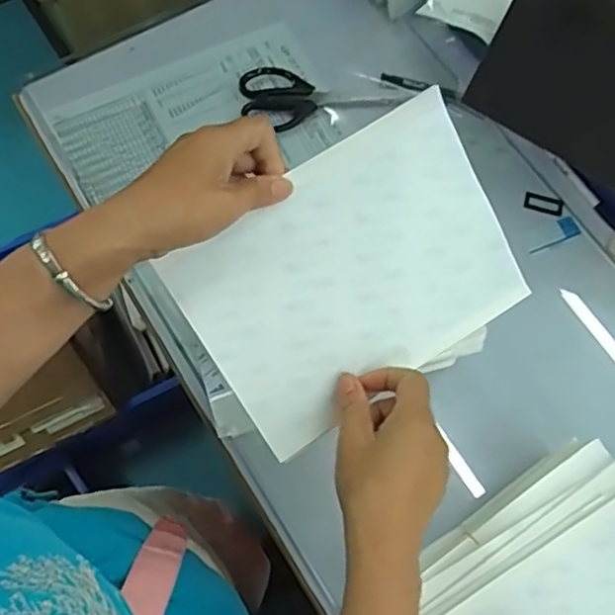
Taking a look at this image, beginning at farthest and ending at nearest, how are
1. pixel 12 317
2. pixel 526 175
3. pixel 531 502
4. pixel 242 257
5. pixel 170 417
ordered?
pixel 170 417 > pixel 526 175 > pixel 531 502 > pixel 242 257 > pixel 12 317

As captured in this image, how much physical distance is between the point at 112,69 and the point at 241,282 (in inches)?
15.51

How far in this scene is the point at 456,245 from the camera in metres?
0.45

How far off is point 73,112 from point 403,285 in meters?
0.44

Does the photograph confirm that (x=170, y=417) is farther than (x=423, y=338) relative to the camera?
Yes

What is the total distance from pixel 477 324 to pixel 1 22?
62.44 inches

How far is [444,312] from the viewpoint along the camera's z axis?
0.46 metres

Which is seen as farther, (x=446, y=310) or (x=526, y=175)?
(x=526, y=175)

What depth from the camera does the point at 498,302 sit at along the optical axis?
46.4cm

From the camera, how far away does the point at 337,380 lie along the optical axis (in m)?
0.45

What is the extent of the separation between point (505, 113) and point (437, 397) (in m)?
0.27

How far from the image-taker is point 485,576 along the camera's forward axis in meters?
0.46

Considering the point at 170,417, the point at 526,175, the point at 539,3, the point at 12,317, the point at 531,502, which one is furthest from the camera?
the point at 170,417

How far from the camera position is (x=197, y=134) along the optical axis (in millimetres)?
383

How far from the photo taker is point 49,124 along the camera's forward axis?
0.68m

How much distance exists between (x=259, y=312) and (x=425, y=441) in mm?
142

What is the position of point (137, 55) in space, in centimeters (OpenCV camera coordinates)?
(-18.8, -27.9, 69.9)

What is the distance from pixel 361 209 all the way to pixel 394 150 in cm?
4.5

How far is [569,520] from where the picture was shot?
47.3cm

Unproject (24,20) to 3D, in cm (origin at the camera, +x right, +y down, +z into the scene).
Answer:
(-71.5, -72.5, 159.0)

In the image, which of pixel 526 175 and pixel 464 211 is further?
pixel 526 175

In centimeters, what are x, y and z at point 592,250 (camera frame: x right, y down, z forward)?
(29.5, -5.9, 65.1)

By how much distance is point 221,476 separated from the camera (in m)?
1.29
